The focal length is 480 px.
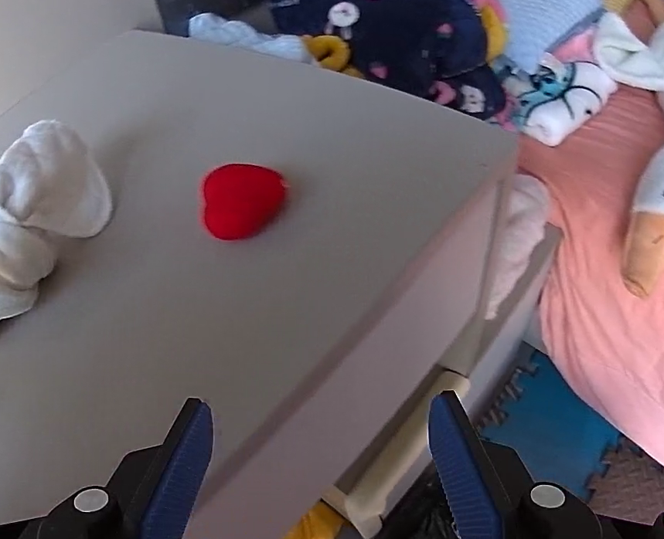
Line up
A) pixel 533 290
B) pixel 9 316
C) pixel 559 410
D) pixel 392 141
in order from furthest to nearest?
1. pixel 559 410
2. pixel 533 290
3. pixel 392 141
4. pixel 9 316

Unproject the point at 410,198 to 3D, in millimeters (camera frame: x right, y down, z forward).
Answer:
(42, -38, 250)

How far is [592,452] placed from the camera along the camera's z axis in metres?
0.81

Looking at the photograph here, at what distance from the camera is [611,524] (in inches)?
2.70

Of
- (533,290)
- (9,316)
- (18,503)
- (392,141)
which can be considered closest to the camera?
(18,503)

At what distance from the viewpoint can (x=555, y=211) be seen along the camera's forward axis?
62.3 centimetres

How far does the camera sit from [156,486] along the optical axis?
0.08 meters

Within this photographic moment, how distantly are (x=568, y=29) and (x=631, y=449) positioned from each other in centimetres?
82.5

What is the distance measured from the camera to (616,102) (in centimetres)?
71.5

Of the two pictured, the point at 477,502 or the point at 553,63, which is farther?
the point at 553,63

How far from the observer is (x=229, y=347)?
20.7 cm

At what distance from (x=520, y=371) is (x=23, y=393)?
3.102 feet

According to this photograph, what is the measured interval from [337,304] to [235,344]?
4.9 cm

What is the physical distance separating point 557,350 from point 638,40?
0.62 meters

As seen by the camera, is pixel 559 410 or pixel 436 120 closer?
pixel 436 120

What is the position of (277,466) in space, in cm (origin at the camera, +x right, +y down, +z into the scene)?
(-2.6, 9.4, 21.4)

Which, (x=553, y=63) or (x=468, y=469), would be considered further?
(x=553, y=63)

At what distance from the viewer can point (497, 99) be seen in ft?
1.75

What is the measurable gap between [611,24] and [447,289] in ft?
2.58

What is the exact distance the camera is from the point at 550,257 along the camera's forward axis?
63.0 cm

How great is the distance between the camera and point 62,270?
25.4cm

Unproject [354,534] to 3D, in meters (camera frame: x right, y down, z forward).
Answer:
(0.045, 0.506, 0.806)

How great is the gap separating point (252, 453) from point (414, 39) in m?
0.44
